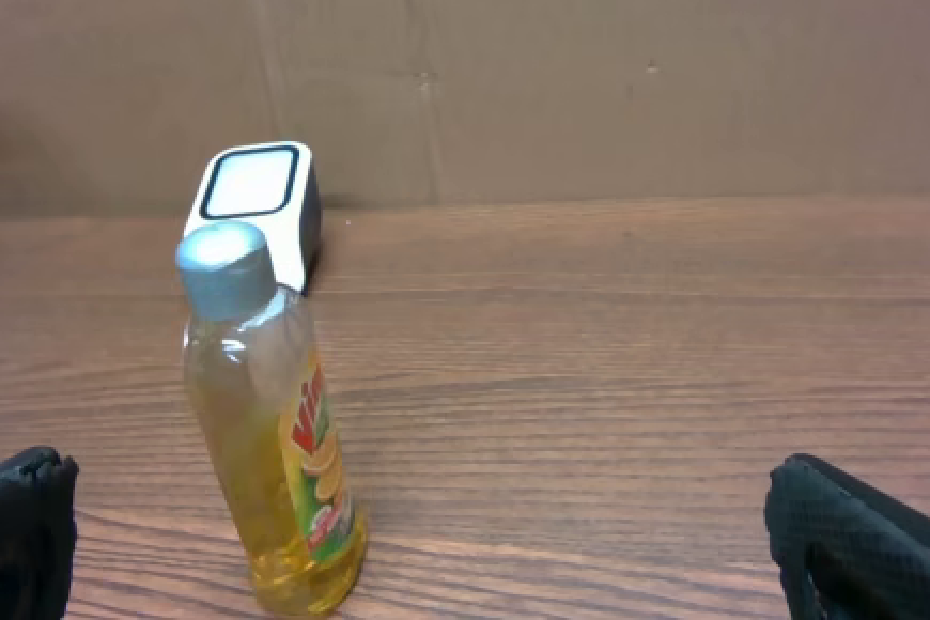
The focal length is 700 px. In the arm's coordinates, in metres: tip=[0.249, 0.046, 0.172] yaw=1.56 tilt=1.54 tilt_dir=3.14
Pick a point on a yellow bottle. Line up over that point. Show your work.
Yellow bottle: pixel (253, 364)
Going straight down, the gripper lands: below the image
Offset right in the image ≈ -0.073 m
Offset up in the image ≈ 0.124 m
Image right, in the arm's axes = (cos(yaw), sin(yaw)) = (cos(1.56), sin(1.56)) = (0.011, 1.000)
Image up, in the arm's axes = (-sin(yaw), cos(yaw)) = (-1.000, 0.011)
Move = offset right * image right + offset up * image up = -0.073 * (0.011, 1.000) + 0.124 * (-1.000, 0.011) = (-0.125, -0.072) m
New position = tip + move = (0.249, 0.046) + (-0.125, -0.072) = (0.124, -0.026) m
Distance to move = sqrt((-0.125)^2 + (-0.072)^2) = 0.144 m
Lined up already (within 0.02 m)? 0.144 >= 0.02, so no
